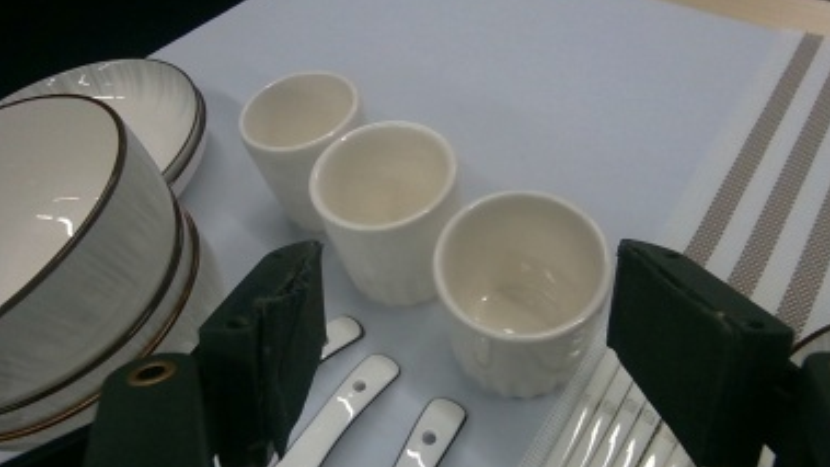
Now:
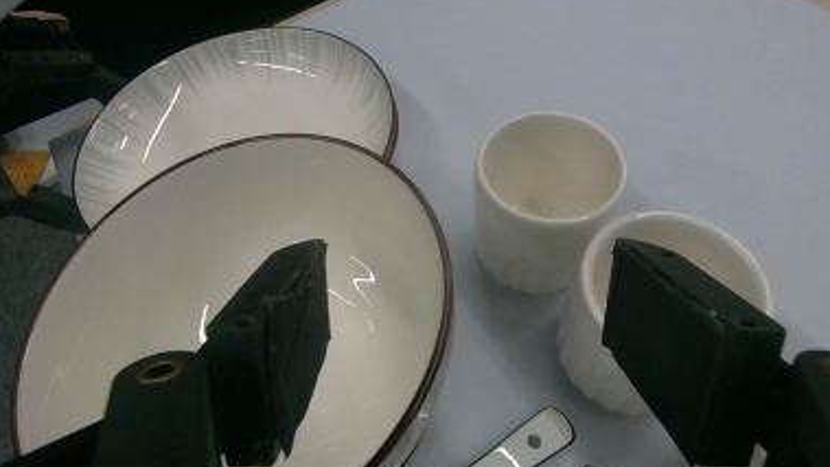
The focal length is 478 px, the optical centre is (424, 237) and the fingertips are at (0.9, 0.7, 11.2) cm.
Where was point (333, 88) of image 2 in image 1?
[159, 106]
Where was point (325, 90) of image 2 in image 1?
[152, 110]
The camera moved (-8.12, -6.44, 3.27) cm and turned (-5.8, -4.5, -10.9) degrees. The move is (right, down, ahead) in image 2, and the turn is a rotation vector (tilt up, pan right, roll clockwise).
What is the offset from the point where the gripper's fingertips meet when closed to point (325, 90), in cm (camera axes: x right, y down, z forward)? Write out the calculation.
Match in image 1: (152, 110)
Lens distortion: small
Without the rotation = (152, 110) rotated by (5.8, 4.5, 10.9) degrees = (223, 17)
Disparity in x = 223 - 325 = -102 px
Pixels from centre = 223 - 424 = -201 px
Depth = (focal length · move right - pixels from centre · move ahead) / disparity = (478 · (-8.12) - (-201) · 3.27) / (-102) = (-3881.36 - (-657.27)) / (-102) = -3224.09 / (-102) = 31.6 cm
Right of the camera = (x - centre x) · depth / focal length = (325 - 424) · 31.6 / 478 = -6.5 cm
Down from the camera = (y - centre y) · depth / focal length = (90 - 237) · 31.6 / 478 = -9.7 cm
Offset = (right, down, depth) - fingertips = (-6.5, -9.7, 31.6) - (0.9, 0.7, 11.2) = (-7.4, -10.4, 20.4) cm
Between the fingers? no
